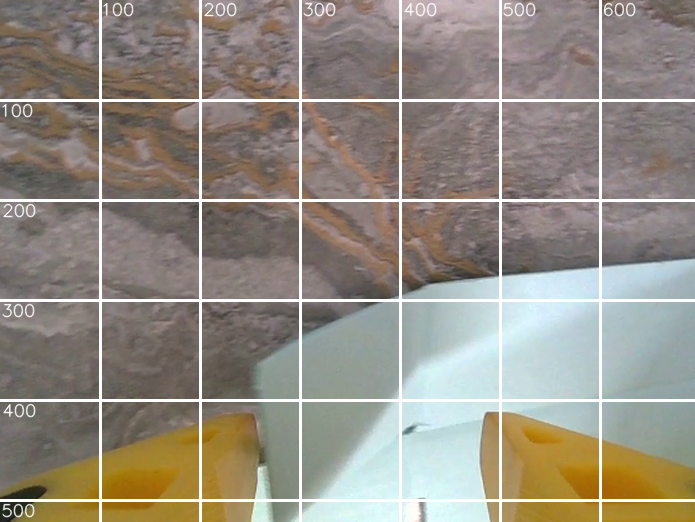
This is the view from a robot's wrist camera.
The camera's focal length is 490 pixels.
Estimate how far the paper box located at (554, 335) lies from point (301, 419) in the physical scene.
Taking depth into account, point (301, 419) and the paper box located at (554, 335) are 2.8 inches apart.

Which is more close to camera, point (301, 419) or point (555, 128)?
Checking point (301, 419) against point (555, 128), the one with less depth is point (301, 419).

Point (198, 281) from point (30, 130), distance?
In the real scene, point (198, 281) and point (30, 130) are separated by 1.7 inches, point to point.

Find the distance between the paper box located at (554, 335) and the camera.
The paper box located at (554, 335) appears at a camera distance of 5.0 inches.

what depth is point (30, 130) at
Looking through the camera, point (30, 130) is about 3.7 inches away.

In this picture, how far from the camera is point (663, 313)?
Point (663, 313) has a depth from the camera of 5.4 inches.

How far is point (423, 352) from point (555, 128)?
The direct distance between point (423, 352) and point (555, 128) works out to 2.7 inches.

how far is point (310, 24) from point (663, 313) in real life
Between point (663, 313) and point (310, 24), the distance is 4.9 inches.

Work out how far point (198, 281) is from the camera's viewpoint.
Point (198, 281) has a depth from the camera of 4.1 inches.

